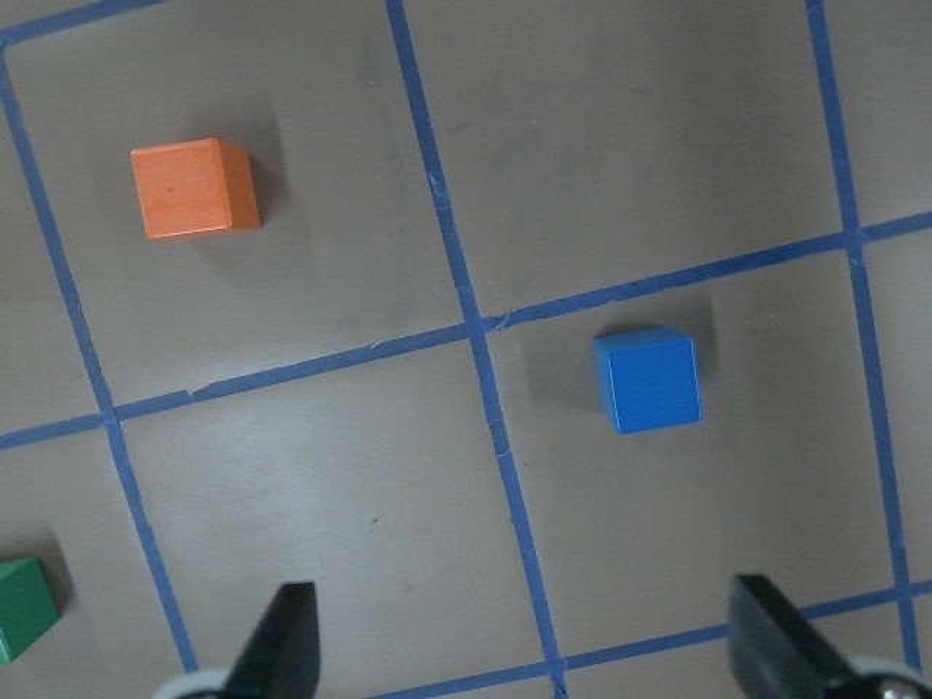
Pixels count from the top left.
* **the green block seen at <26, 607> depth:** 0.44 m
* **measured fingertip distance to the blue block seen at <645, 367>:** 0.24 m
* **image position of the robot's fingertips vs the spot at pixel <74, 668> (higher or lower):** Higher
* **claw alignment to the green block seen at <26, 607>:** Left 0.30 m; down 0.14 m
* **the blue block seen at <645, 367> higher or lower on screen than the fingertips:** Higher
